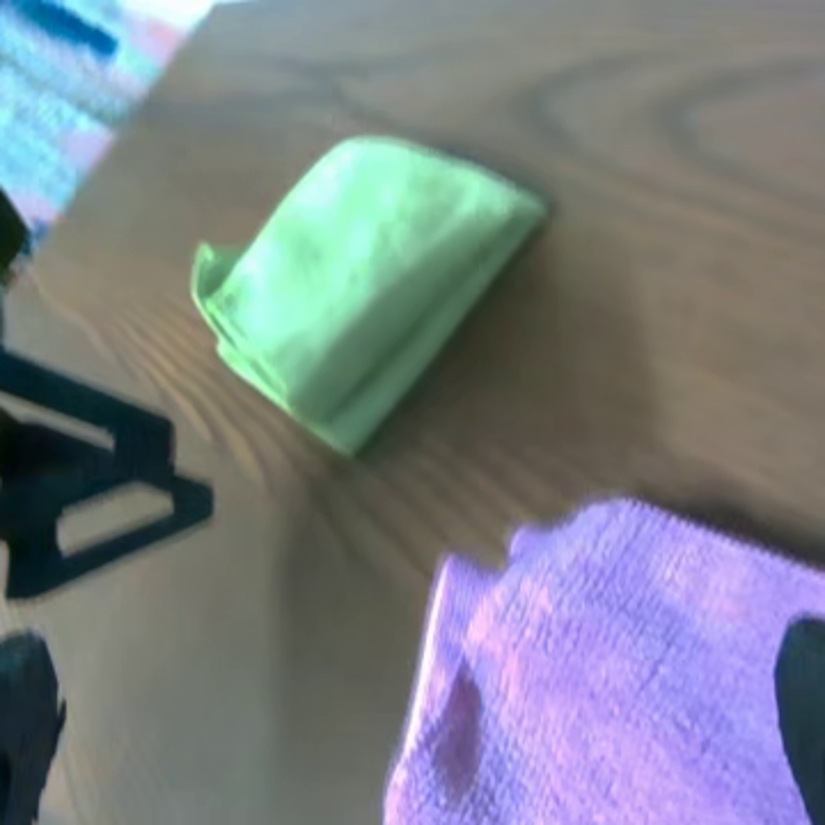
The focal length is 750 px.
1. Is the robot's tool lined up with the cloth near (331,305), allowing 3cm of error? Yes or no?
No.
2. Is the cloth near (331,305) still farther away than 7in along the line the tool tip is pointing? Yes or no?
Yes.
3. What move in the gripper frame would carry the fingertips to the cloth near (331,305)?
Left by 3.4cm; down by 3.3cm; forward by 27.6cm.
